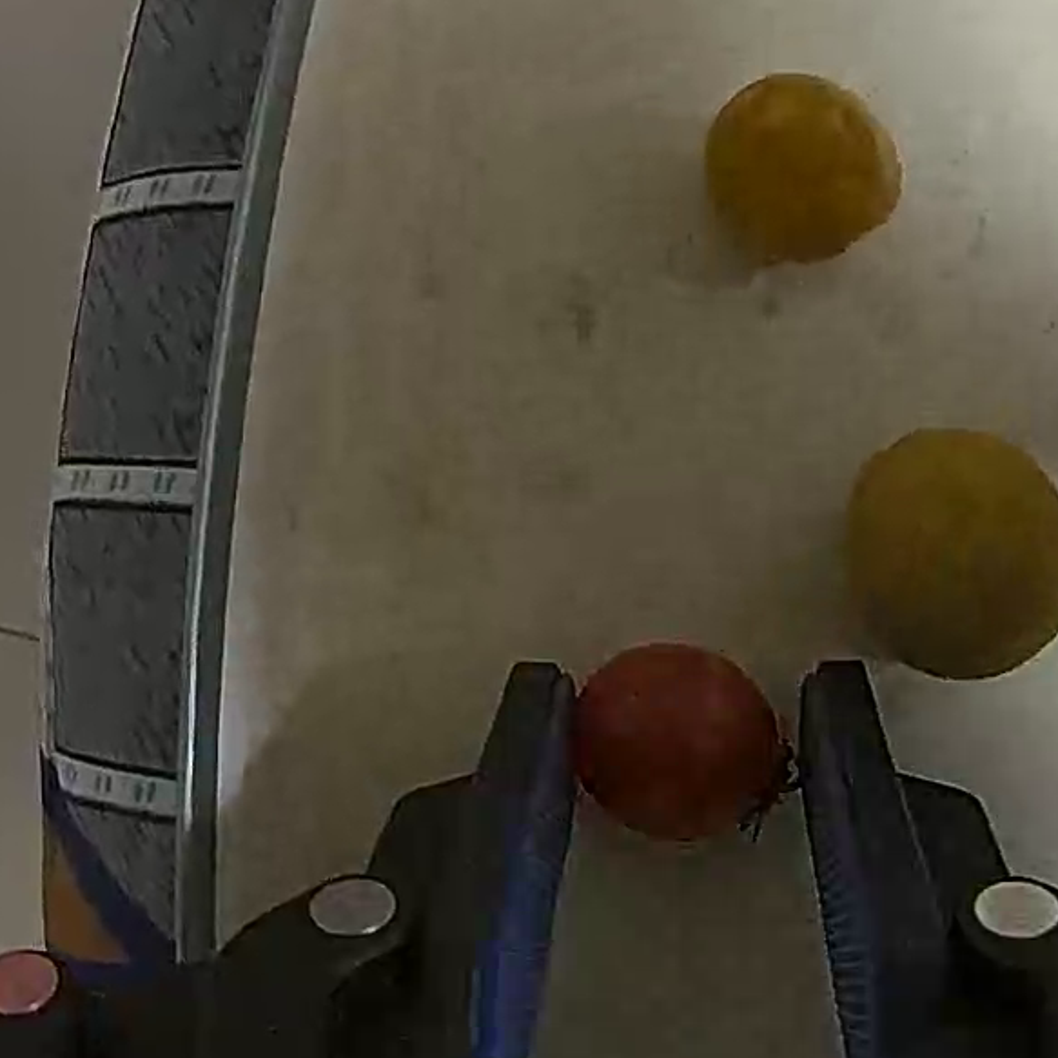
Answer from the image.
With y measured upward from the image's bottom edge, which of the red cherry tomato at 674,734 or the dull yellow-green fruit at 964,556 comes first when sorting by y ascending?
[1] the red cherry tomato [2] the dull yellow-green fruit
1
If something is placed just right of the red cherry tomato at 674,734 in the picture, is it on the side of the red cherry tomato at 674,734 that faces the dull yellow-green fruit at 964,556?
[1] yes [2] no
1
To grab the dull yellow-green fruit at 964,556 from the side while staying clear of the red cherry tomato at 674,734, approach from its left or right side, camera's view?
[1] right [2] left
1
Which of the dull yellow-green fruit at 964,556 or the yellow tomato at 795,171 leaves more empty space between itself and the bottom of the image?
[1] the dull yellow-green fruit [2] the yellow tomato
2
